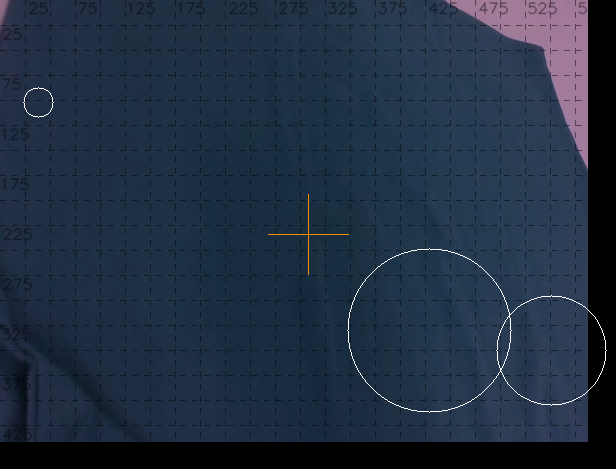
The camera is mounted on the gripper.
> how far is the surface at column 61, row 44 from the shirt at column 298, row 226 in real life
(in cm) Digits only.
15.9
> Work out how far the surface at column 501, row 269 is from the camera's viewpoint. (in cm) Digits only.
42.1
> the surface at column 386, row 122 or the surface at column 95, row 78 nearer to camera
surface at column 95, row 78
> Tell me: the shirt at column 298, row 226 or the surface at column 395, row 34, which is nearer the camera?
shirt at column 298, row 226
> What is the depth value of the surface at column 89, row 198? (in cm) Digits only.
27.3
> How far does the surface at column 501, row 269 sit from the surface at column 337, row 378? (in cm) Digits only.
18.4
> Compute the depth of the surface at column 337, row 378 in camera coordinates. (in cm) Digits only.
29.4
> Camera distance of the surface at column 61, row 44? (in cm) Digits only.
31.5
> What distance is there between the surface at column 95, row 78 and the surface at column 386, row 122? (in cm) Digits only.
21.6
